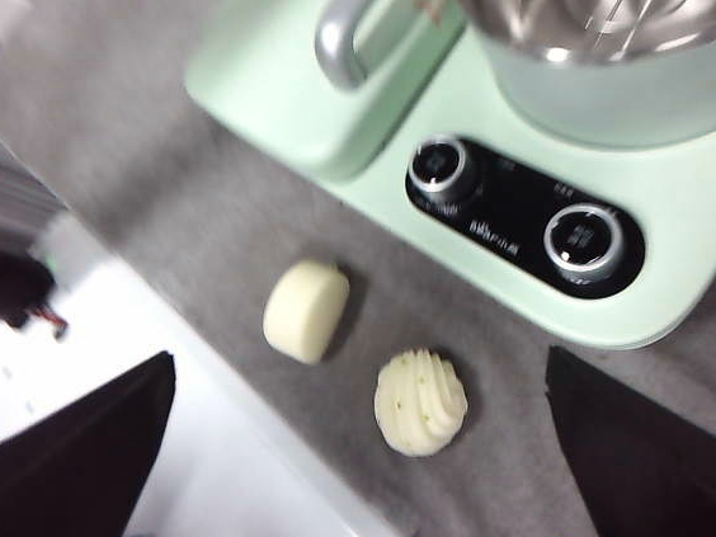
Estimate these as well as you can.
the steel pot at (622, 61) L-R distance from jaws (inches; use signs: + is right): +3.8
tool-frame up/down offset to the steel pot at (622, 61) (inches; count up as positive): +2.1
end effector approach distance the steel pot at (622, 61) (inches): 4.6
